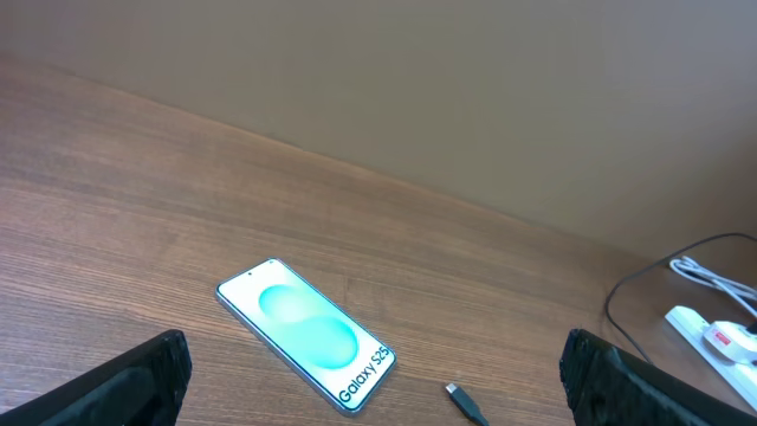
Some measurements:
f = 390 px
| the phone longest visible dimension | 148 mm. |
